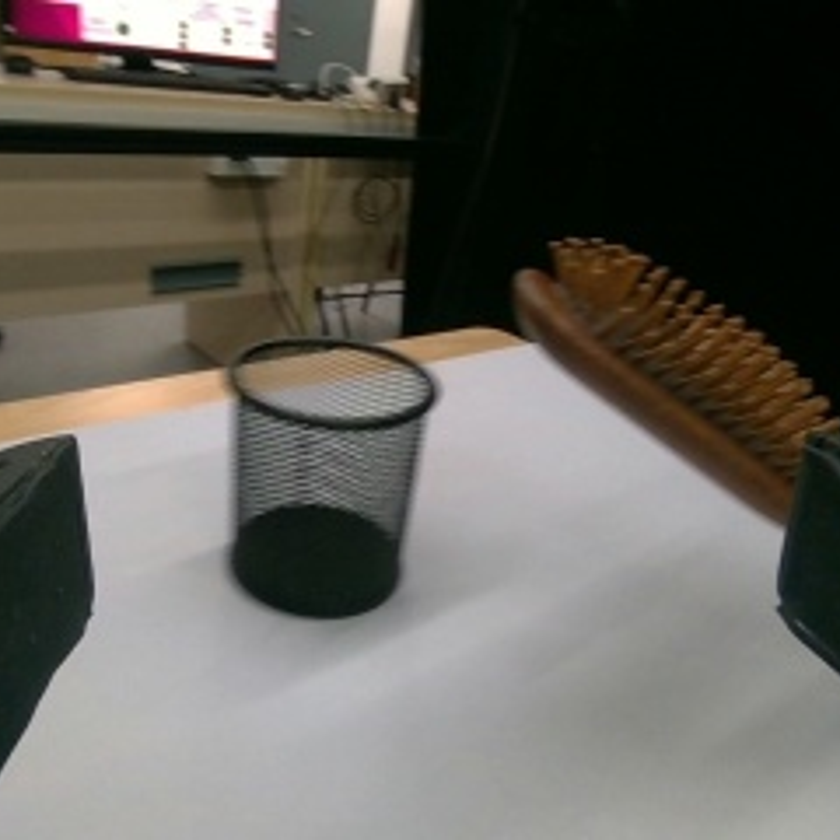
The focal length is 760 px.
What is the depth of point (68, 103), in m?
1.316
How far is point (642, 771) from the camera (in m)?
0.270
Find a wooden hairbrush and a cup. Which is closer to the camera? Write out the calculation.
Wooden hairbrush: at (673, 358), depth ≈ 24.2 cm
Cup: at (337, 397), depth ≈ 35.0 cm
Depths: 24.2 < 35.0
Closer: wooden hairbrush
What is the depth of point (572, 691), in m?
0.304
